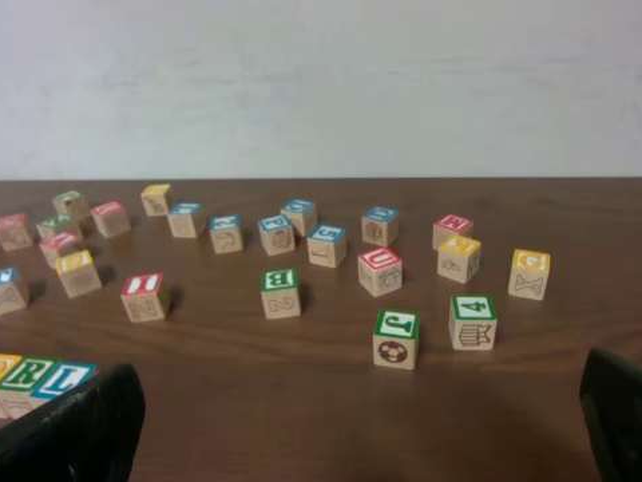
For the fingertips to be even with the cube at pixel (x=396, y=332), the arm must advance 0.182 metres.
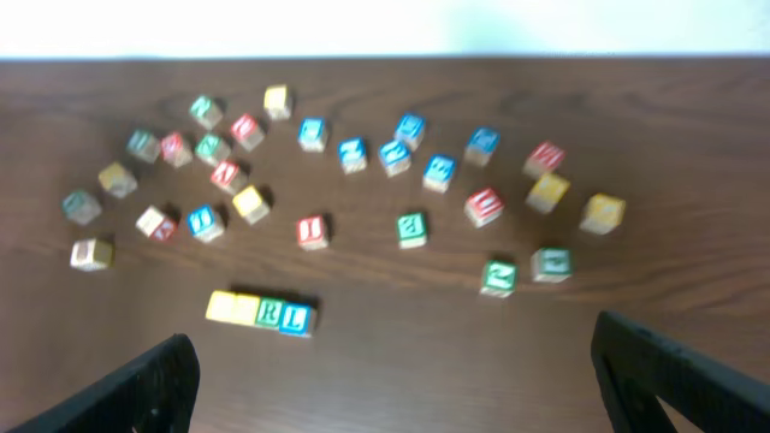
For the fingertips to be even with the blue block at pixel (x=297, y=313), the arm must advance 0.276 metres.
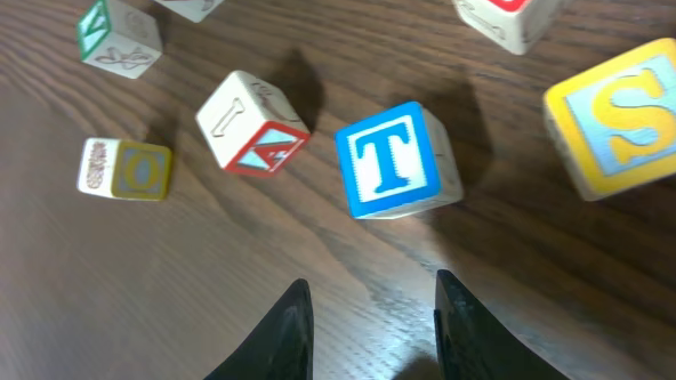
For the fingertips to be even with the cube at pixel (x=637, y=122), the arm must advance 0.011 metres.
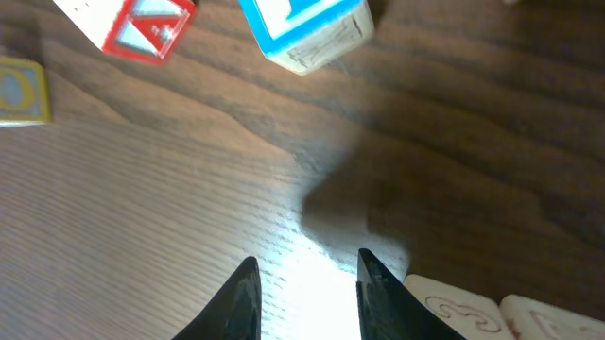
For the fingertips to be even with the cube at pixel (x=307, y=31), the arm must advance 0.014 metres.
